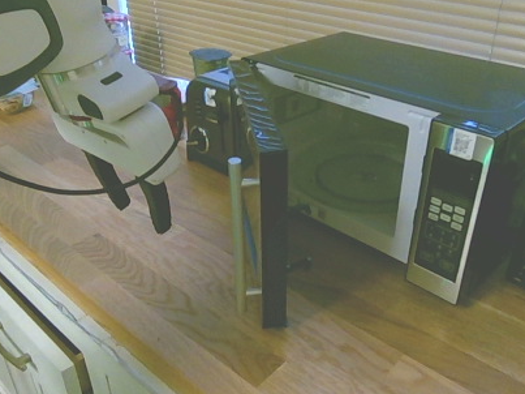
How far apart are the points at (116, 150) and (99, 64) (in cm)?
9.2
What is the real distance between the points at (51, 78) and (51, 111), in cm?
12.8
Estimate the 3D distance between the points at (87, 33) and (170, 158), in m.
0.140
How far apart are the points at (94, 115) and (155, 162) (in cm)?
7.2
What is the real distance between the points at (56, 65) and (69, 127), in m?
0.130
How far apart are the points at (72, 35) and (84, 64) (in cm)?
2.8
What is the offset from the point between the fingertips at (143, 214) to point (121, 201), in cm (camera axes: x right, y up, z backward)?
-3.3, 1.6, -1.7
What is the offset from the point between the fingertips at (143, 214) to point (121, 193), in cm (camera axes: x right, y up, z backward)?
-3.2, 2.6, -1.3
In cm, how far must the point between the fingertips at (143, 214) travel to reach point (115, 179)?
5.7
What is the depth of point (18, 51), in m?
0.419
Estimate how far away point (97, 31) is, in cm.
48.8
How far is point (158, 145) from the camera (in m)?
0.508
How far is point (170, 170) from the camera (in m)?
0.526
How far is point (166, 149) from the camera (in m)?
0.516
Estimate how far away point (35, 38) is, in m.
0.426
